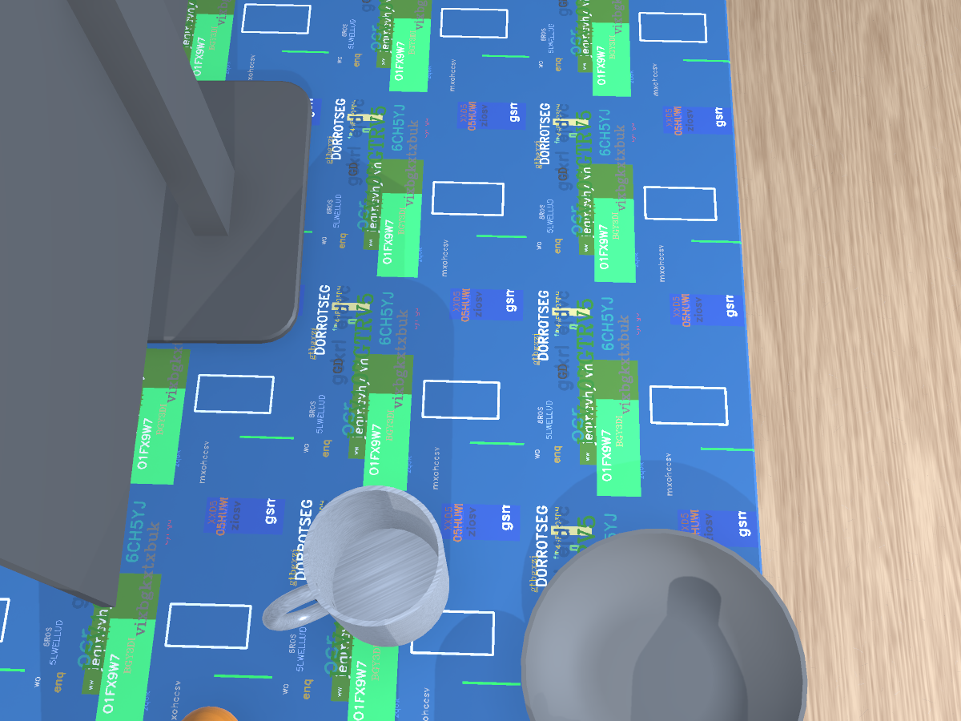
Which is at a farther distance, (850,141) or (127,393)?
(850,141)

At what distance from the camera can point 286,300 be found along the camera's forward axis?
78.7cm

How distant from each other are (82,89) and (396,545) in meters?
0.346

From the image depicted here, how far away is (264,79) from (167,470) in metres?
0.324

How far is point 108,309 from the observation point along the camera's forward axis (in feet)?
2.050

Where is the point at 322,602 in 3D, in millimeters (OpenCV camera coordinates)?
(-89, 136, 610)

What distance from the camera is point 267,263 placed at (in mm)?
797

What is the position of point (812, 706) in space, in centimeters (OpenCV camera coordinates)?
(42.1, 43.9, 137.5)

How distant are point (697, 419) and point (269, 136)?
387 millimetres

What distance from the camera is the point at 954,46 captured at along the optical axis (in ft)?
5.656

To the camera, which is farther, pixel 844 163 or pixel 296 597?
pixel 844 163

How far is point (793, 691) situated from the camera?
673 mm

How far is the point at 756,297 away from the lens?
5.159ft

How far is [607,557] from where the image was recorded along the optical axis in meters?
0.707

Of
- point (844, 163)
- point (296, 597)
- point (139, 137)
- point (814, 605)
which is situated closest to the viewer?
point (296, 597)

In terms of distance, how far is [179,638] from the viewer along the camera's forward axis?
71.4cm

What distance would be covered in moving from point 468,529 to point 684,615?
0.504 feet
